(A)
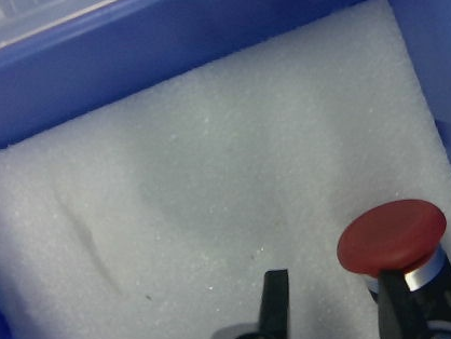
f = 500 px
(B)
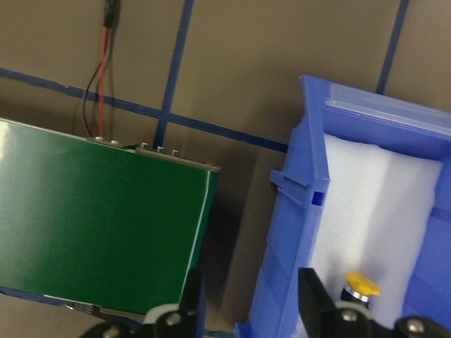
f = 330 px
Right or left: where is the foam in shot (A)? Left
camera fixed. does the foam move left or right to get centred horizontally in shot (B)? Left
